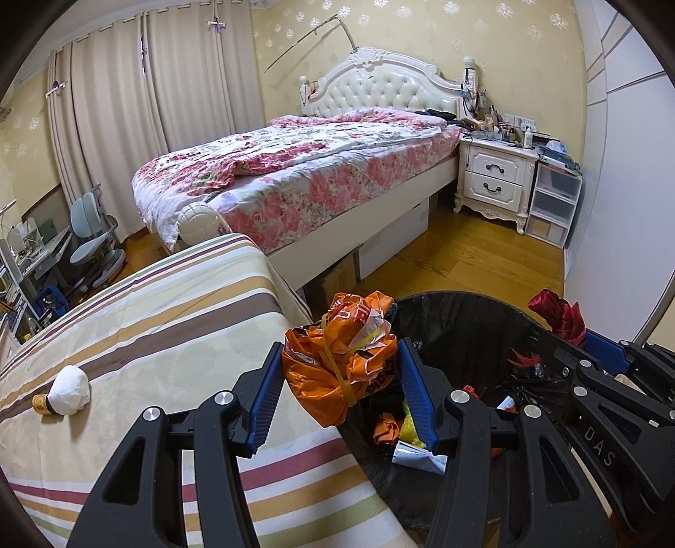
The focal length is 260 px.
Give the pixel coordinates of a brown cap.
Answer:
(41,404)

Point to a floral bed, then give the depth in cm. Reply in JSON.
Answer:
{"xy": [295, 169], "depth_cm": 67.1}

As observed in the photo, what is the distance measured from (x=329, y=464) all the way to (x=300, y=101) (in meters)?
3.247

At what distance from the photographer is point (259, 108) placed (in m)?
2.519

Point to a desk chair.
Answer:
(93, 236)

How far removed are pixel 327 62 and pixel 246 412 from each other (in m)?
2.995

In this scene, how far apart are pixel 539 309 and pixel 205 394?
22.8 centimetres

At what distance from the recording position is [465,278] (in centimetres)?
114.7

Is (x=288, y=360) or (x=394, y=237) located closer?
(x=288, y=360)

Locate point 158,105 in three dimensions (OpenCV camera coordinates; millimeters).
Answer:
(-1830, -1784, 1623)

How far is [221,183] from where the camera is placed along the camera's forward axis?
570mm

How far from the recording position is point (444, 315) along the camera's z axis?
0.299 metres

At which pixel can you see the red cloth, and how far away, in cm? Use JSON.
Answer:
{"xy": [557, 312], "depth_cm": 11.6}

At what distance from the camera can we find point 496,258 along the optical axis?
48.67 inches

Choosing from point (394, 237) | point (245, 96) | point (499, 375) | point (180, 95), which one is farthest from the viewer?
point (245, 96)

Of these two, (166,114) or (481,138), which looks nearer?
(481,138)

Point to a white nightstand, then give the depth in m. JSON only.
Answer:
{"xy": [494, 177], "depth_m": 1.320}

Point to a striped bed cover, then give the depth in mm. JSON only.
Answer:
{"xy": [148, 337], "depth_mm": 196}

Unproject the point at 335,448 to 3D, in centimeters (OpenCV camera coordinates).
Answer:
(-0.3, 9.4, 12.6)

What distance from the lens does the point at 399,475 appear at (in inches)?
8.50

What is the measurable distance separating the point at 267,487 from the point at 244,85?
11.155ft

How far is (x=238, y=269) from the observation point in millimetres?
272

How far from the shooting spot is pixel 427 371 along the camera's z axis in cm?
8.7
